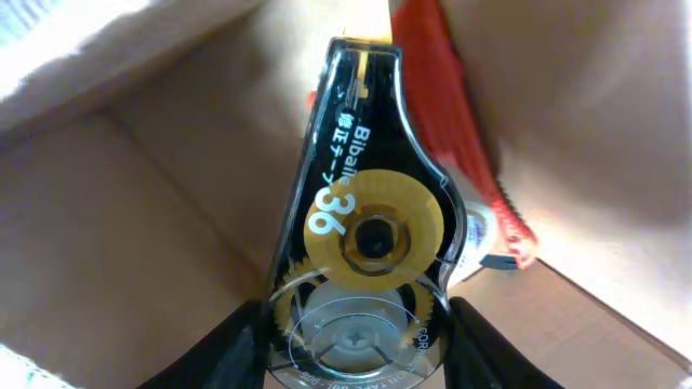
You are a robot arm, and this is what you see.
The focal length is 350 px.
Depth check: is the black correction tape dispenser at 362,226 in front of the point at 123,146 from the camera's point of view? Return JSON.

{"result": true}

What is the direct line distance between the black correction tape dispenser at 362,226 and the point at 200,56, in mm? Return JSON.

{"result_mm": 103}

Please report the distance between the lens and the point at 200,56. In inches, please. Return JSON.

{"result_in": 5.3}

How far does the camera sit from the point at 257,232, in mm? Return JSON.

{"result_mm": 173}

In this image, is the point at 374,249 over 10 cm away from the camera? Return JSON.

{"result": false}

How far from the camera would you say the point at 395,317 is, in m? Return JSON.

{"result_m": 0.082}

